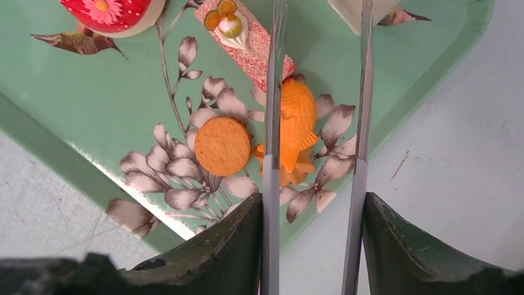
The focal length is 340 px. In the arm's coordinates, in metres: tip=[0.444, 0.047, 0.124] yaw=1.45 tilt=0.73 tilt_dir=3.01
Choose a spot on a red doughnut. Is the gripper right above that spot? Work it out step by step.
Red doughnut: at (120, 6)
Spot straight below the gripper: (314, 157)
Error right in the picture ≈ -0.117 m
Error up in the picture ≈ 0.102 m
Picture right, in the arm's axes = (cos(yaw), sin(yaw)) = (cos(1.45), sin(1.45)) = (0.121, 0.993)
Picture up, in the arm's axes = (-sin(yaw), cos(yaw)) = (-0.993, 0.121)
Move = error right × picture right + error up × picture up = -0.117 × (0.121, 0.993) + 0.102 × (-0.993, 0.121) = (-0.115, -0.104) m
New position = tip + move = (0.444, 0.047) + (-0.115, -0.104) = (0.329, -0.057) m
Length of the move = √((-0.115)² + (-0.104)²) = 0.155 m
Lined up (within 0.02 m)? 0.155 ≥ 0.02, so no
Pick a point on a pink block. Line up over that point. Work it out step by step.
Pink block: at (251, 60)
Spot straight below the gripper: (314, 157)
Error right in the picture ≈ -0.038 m
Error up in the picture ≈ 0.068 m
Picture right, in the arm's axes = (cos(yaw), sin(yaw)) = (cos(1.45), sin(1.45)) = (0.121, 0.993)
Picture up, in the arm's axes = (-sin(yaw), cos(yaw)) = (-0.993, 0.121)
Move = error right × picture right + error up × picture up = -0.038 × (0.121, 0.993) + 0.068 × (-0.993, 0.121) = (-0.072, -0.030) m
New position = tip + move = (0.444, 0.047) + (-0.072, -0.030) = (0.372, 0.017) m
Length of the move = √((-0.072)² + (-0.030)²) = 0.078 m
Lined up before the move (within 0.02 m)? 0.078 ≥ 0.02, so no
